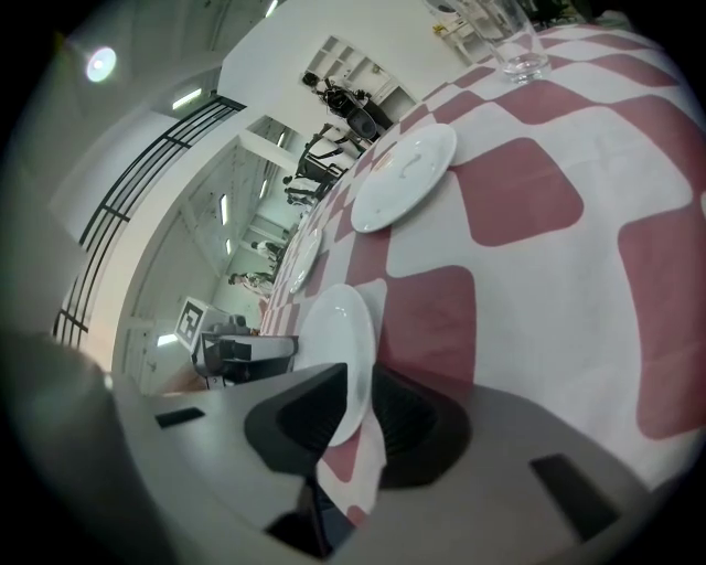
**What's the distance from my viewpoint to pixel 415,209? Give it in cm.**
13.4 centimeters.

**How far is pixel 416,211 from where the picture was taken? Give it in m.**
0.132 meters.

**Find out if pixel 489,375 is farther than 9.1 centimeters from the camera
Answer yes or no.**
No.

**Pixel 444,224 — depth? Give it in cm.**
10.5 centimeters.

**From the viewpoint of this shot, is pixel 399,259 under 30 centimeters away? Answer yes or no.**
Yes.

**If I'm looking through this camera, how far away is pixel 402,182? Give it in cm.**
16.4 centimeters.

